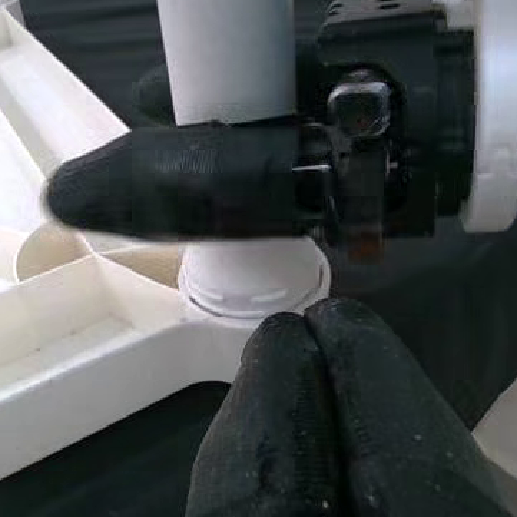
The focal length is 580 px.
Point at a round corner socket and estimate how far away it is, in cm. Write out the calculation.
Location: (251, 275)
Edge pixels: (179, 287), (327, 280)
Apparent span = sqrt((327 - 179)^2 + (287 - 280)^2) = 148 px
Actual span: about 4.3 cm
Depth = focal length * actual span / apparent span = 580 * 4.3 / 148 = 16.9 cm
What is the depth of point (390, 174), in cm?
12.4
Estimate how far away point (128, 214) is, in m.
0.129
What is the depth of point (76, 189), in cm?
13.0
